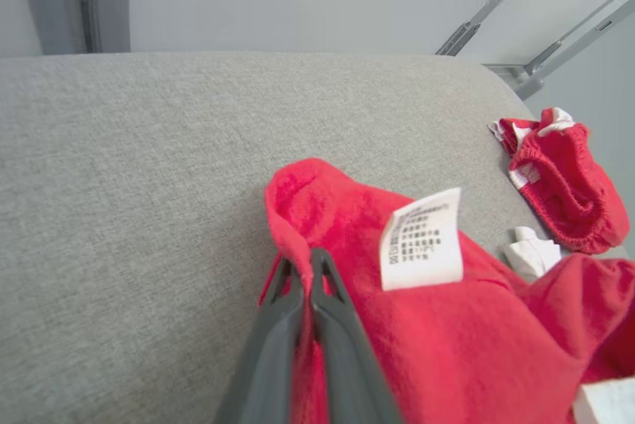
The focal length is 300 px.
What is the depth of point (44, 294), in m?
0.09
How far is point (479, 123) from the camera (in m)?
0.30
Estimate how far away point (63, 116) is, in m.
0.12
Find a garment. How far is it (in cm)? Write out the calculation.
Position in the image: (561, 182)
Edges: (525, 198), (596, 164)
Apparent size = sqrt((596 - 525)**2 + (198 - 164)**2) = 79 px
Physical size ~ 7.0 cm
Distance = focal length * physical size / apparent size = 300 * 7.0 / 79 = 26.6 cm
